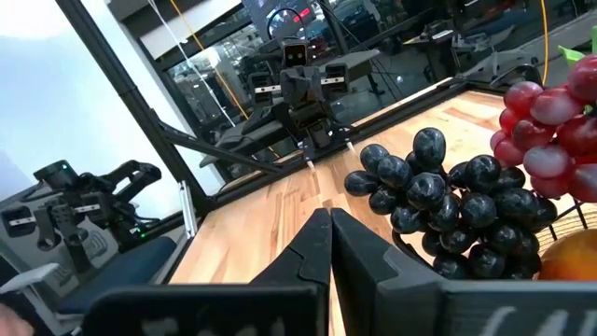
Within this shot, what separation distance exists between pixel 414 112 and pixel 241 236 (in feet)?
1.67

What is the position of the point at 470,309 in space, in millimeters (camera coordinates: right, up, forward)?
(20, -17, 36)

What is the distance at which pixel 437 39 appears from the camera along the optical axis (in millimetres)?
2305

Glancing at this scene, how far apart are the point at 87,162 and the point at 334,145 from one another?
245.4 cm

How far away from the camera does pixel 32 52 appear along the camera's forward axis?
89.63 inches

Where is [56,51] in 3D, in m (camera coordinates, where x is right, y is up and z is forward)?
(-2.008, 0.942, 2.411)

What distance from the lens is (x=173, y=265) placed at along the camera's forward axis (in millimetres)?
611

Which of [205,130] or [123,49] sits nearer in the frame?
[123,49]

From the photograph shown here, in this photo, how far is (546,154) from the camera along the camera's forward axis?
169 mm

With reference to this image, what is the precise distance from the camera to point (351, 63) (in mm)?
610

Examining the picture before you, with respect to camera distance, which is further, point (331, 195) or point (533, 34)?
point (533, 34)

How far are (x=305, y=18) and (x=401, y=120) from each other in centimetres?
59.7

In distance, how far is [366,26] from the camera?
3521mm

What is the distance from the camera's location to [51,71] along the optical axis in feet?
7.72

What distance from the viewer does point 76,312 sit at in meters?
1.41

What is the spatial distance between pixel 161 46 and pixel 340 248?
4.09 metres

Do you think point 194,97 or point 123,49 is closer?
point 123,49
